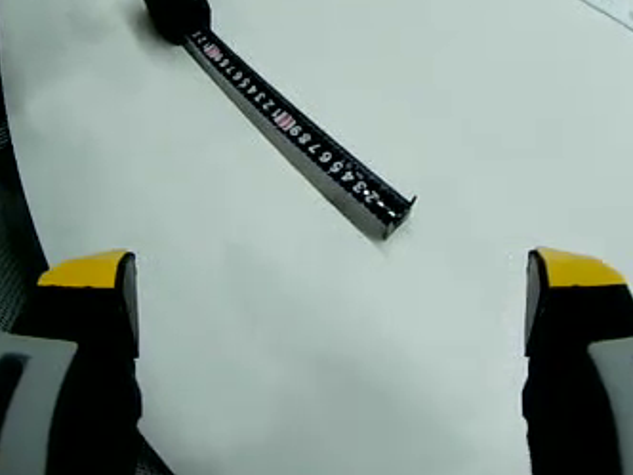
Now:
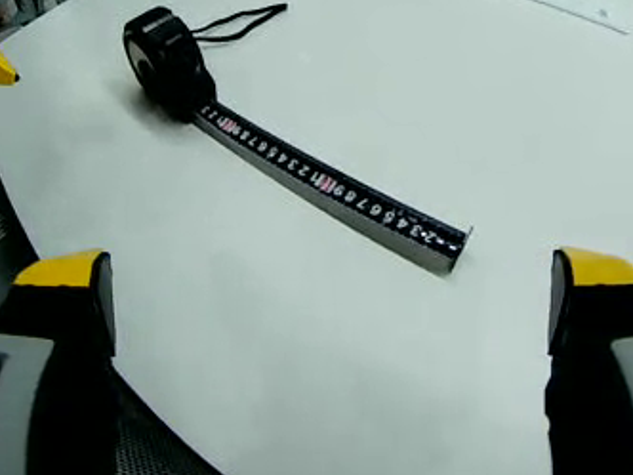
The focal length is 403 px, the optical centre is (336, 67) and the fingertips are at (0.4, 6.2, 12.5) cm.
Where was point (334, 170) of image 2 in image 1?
[297, 111]
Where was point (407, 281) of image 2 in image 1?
[344, 242]
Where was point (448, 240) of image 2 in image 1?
[389, 205]
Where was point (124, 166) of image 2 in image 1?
[112, 77]
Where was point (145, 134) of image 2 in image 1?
[137, 49]
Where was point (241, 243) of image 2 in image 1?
[191, 164]
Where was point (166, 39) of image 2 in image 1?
out of view
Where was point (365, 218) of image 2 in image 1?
[313, 163]
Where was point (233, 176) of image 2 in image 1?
[206, 101]
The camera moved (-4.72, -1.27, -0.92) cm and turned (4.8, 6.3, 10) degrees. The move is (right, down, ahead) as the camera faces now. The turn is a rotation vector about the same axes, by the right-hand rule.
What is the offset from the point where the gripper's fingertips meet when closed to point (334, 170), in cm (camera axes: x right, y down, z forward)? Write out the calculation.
Match in image 1: (297, 111)
Lens distortion: small
With the camera's turn undone = (297, 111) rotated by (-4.8, -6.3, -10) degrees = (263, 157)
Shift in x = 263 − 334 = -71 px
Pixels from centre = 263 − 336 = -73 px
Depth = (focal length × move right − pixels from centre × move ahead) / shift = (403 × (-4.72) − (-73) × (-0.92)) / (-71) = (-1902.16 − 67.16) / (-71) = -1969.32 / (-71) = 27.7 cm
Right of the camera ≈ -0.1 cm
Down from the camera ≈ 7.3 cm
Offset = (right, down, depth) − fingertips = (-0.1, 7.3, 27.7) − (0.4, 6.2, 12.5) = (-0.5, 1.1, 15.2) cm
Would closing now pinch that exact spot? no
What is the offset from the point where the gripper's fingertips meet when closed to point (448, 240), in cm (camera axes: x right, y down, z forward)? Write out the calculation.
Match in image 1: (389, 205)
Lens distortion: too large to triangulate
Depth by eye ≈ 22.7 cm
Right of the camera ≈ 6.9 cm
Down from the camera ≈ 10.7 cm
Offset = (right, down, depth) − fingertips = (6.9, 10.7, 22.7) − (0.4, 6.2, 12.5) = (6.5, 4.5, 10.2) cm
Would closing now pinch that exact spot? no
